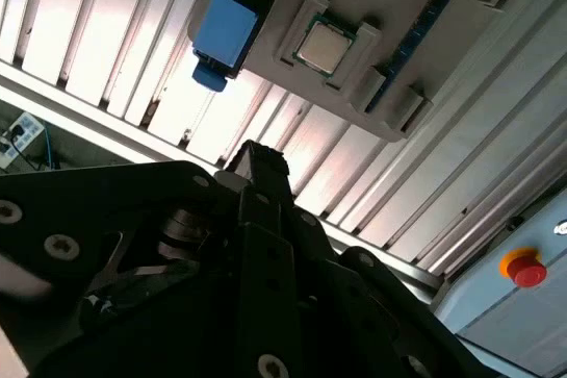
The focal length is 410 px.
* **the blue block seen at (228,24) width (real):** 2 centimetres
